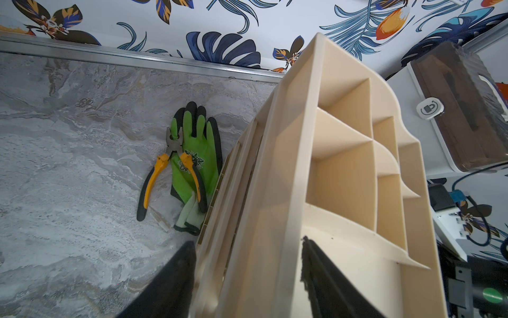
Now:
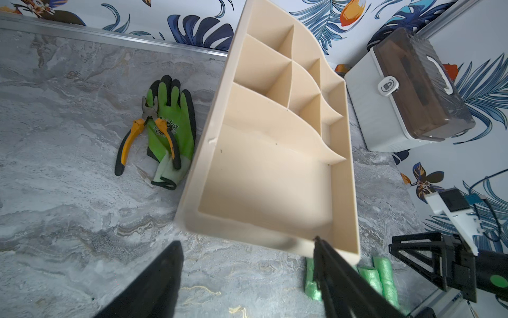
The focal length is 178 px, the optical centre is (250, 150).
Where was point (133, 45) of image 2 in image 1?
[149, 65]
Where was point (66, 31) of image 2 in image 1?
[80, 51]
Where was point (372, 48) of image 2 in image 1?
[410, 64]
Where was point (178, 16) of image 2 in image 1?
[198, 33]
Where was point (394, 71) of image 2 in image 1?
[437, 92]
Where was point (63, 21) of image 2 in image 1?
[77, 41]
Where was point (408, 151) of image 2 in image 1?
[446, 178]
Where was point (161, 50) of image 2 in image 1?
[178, 70]
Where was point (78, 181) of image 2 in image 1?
[87, 228]
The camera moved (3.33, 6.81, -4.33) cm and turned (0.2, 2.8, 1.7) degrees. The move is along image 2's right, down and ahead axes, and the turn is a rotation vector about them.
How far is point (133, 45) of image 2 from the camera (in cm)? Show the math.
Same point in image 1: (149, 65)
Lens distortion: small, but non-square pixels can throw off triangulation
Depth ≈ 42.1 cm
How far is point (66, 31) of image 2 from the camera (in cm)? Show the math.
Same point in image 1: (80, 51)
Lens distortion: small, but non-square pixels can throw off triangulation
Depth ≈ 37.5 cm
